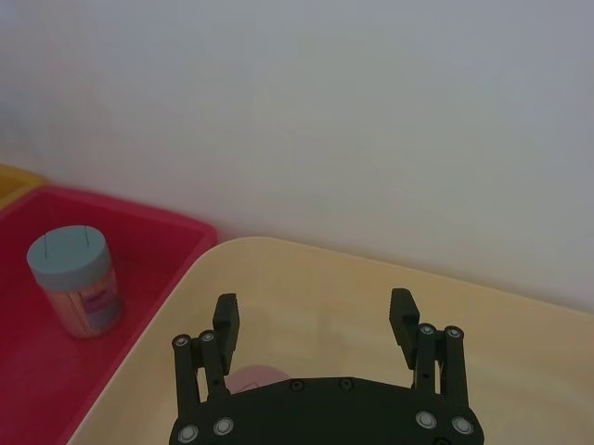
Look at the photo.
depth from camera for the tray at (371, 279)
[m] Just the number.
0.281
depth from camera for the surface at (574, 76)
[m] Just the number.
0.197
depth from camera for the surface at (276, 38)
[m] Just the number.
0.216
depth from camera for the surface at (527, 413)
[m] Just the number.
0.260
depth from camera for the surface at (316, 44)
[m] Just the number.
0.214
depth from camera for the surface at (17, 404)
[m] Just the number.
0.242
